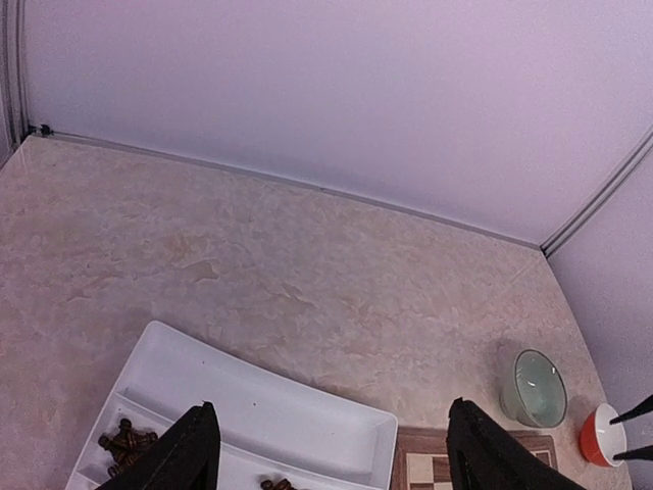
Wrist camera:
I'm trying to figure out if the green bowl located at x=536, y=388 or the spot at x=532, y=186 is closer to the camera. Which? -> green bowl located at x=536, y=388
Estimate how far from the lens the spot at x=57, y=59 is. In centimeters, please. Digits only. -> 38
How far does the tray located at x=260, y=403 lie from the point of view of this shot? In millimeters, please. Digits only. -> 330
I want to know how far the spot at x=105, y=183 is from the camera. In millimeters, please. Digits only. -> 425
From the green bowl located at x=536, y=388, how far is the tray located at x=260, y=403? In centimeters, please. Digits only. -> 39
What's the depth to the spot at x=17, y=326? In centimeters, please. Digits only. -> 27
